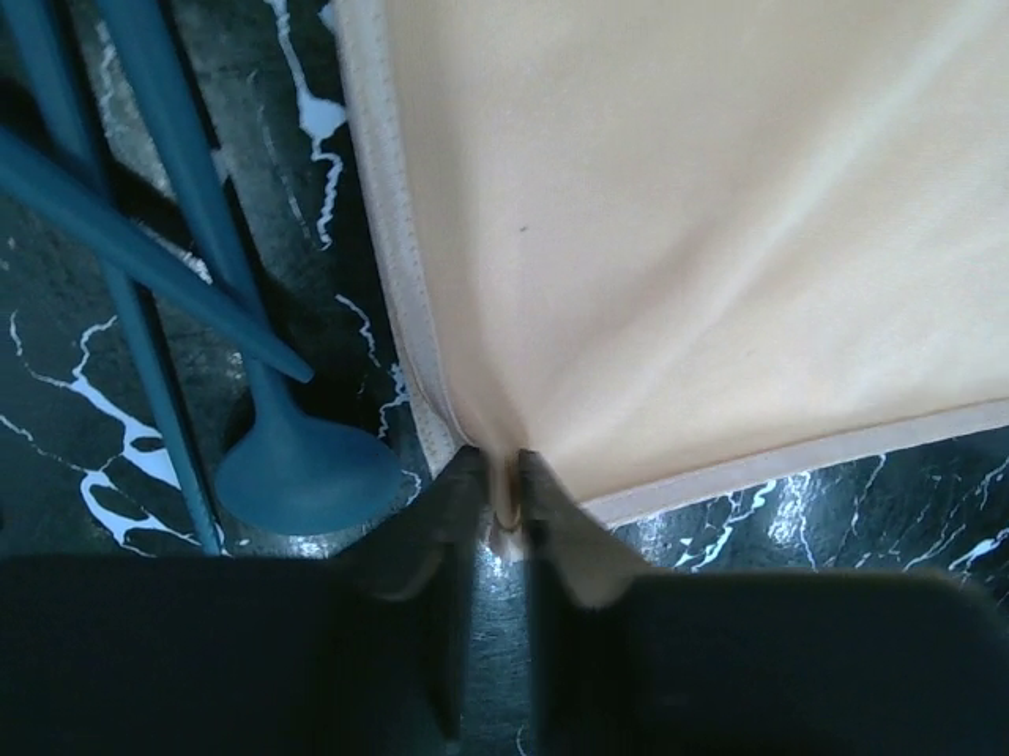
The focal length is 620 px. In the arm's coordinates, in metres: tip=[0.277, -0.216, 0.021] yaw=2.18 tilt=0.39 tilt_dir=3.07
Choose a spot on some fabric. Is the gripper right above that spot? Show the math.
Fabric: pixel (691, 237)
Where the gripper would land: (496, 455)
Gap right in the image ≈ 0.048 m
Gap up in the image ≈ 0.049 m
Image right, in the arm's axes = (cos(yaw), sin(yaw)) = (cos(2.18), sin(2.18)) = (-0.572, 0.820)
Image up, in the arm's axes = (-sin(yaw), cos(yaw)) = (-0.820, -0.572)
Move = gap right · image right + gap up · image up = 0.048 · (-0.572, 0.820) + 0.049 · (-0.820, -0.572) = (-0.068, 0.011) m
Target = tip + move = (0.277, -0.216) + (-0.068, 0.011) = (0.209, -0.205) m
Distance to move = √((-0.068)² + 0.011²) = 0.069 m
Lined up (within 0.02 m)? 0.069 ≥ 0.02, so no
